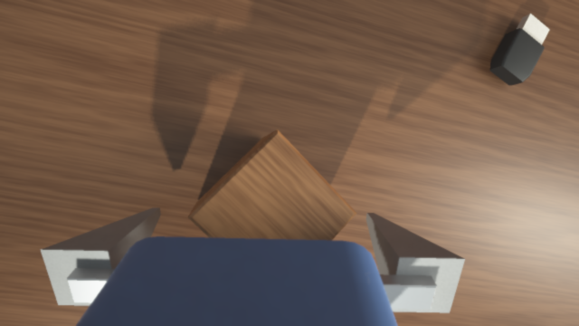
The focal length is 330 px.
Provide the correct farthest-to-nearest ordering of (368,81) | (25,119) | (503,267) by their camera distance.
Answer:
(503,267) → (368,81) → (25,119)

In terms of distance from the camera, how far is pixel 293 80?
19.4 centimetres

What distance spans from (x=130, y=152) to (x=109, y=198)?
0.086 ft

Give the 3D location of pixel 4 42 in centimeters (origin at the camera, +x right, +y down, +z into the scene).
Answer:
(-14.0, -5.9, 16.4)

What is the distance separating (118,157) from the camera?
0.175 metres

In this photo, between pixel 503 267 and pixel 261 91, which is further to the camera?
pixel 503 267

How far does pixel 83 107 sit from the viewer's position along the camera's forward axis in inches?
6.76

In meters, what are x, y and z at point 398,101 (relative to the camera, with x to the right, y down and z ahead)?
(0.068, -0.038, 0.207)

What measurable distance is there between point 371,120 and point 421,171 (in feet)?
0.151

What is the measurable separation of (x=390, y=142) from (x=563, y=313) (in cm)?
17.7

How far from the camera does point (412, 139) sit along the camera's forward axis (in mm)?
209

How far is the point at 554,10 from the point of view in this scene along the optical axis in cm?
23.1

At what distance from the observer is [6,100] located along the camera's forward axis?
0.540ft

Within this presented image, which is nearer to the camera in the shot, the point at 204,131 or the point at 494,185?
the point at 204,131

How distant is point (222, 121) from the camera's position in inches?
7.31

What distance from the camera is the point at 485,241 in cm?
22.1

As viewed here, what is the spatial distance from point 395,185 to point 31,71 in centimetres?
20.7

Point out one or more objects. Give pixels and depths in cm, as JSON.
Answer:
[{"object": "block", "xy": [272, 198], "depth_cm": 14.0}, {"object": "plug", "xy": [519, 51], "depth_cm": 21.0}]
